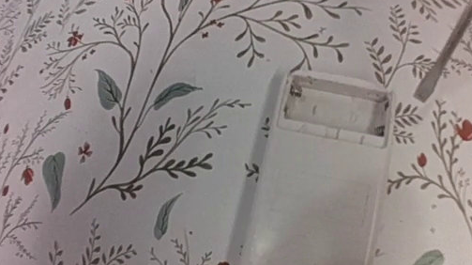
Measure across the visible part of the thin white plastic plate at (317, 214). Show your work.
Real size ≈ 5.1 cm
Opposite edges: (254, 207), (375, 235)
Size in pixels = sqrt((375 - 254)^2 + (235 - 207)^2) = 124 px
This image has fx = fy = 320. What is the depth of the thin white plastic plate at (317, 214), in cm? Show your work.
Distance from the camera = focal length * real size / size in pixels = 320 * 5.1 / 124 = 13.2 cm
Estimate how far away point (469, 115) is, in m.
0.15
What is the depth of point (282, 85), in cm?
14.4
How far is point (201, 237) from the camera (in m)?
0.14
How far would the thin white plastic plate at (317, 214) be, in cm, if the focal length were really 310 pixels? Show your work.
Distance from the camera = focal length * real size / size in pixels = 310 * 5.1 / 124 = 12.8 cm
